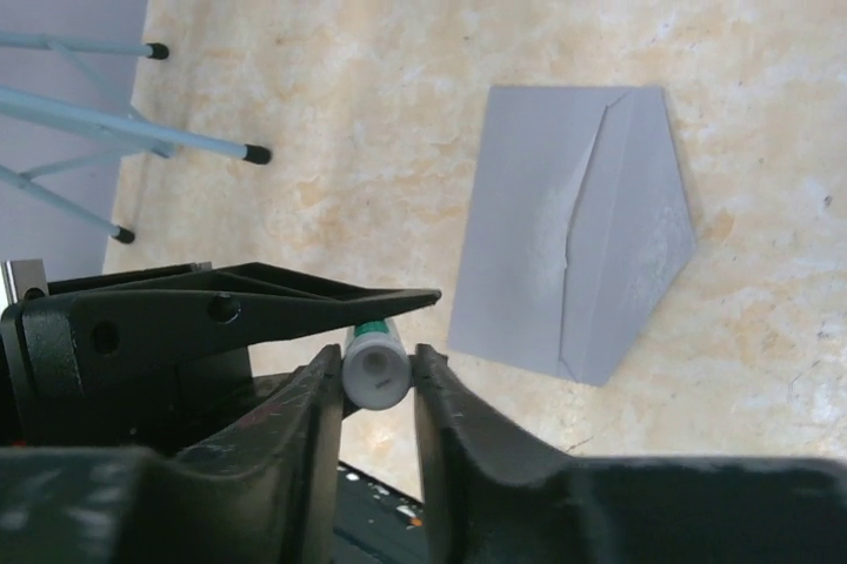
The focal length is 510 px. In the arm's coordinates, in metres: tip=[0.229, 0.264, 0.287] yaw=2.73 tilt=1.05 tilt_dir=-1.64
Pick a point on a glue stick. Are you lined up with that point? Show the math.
Glue stick: pixel (377, 361)
Spot straight below the gripper: (379, 355)
Gap right in the picture ≈ 0.005 m
Gap up in the picture ≈ -0.001 m
Picture right, in the arm's axes = (cos(yaw), sin(yaw)) = (cos(2.73), sin(2.73)) = (-0.916, 0.400)
Picture up, in the arm's axes = (-sin(yaw), cos(yaw)) = (-0.400, -0.916)
Move = gap right × picture right + gap up × picture up = 0.005 × (-0.916, 0.400) + (-0.001) × (-0.400, -0.916) = (-0.004, 0.003) m
Goal = tip + move = (0.229, 0.264) + (-0.004, 0.003) = (0.225, 0.267) m
Distance to move = √((-0.004)² + 0.003²) = 0.005 m
Lined up (within 0.02 m)? 0.005 < 0.02, so yes
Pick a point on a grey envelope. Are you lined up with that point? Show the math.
Grey envelope: pixel (578, 249)
Spot straight below the gripper: (379, 355)
Gap right in the picture ≈ 0.012 m
Gap up in the picture ≈ 0.067 m
Picture right, in the arm's axes = (cos(yaw), sin(yaw)) = (cos(2.73), sin(2.73)) = (-0.916, 0.400)
Picture up, in the arm's axes = (-sin(yaw), cos(yaw)) = (-0.400, -0.916)
Move = gap right × picture right + gap up × picture up = 0.012 × (-0.916, 0.400) + 0.067 × (-0.400, -0.916) = (-0.038, -0.057) m
Goal = tip + move = (0.229, 0.264) + (-0.038, -0.057) = (0.191, 0.207) m
Distance to move = √((-0.038)² + (-0.057)²) = 0.069 m
Lined up (within 0.02 m)? 0.069 ≥ 0.02, so no
